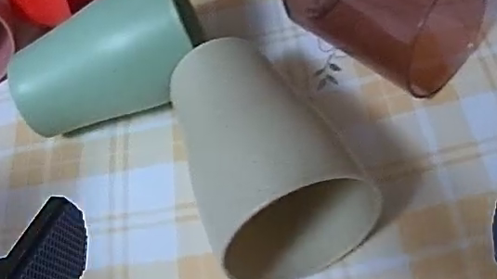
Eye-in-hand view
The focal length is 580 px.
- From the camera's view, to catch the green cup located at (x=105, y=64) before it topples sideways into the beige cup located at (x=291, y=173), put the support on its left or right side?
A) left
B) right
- B)
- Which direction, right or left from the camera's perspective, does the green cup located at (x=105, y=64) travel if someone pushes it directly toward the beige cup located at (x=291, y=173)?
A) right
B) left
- A)
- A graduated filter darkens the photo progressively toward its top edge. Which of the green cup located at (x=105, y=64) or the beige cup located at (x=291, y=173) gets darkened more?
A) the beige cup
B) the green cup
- B)
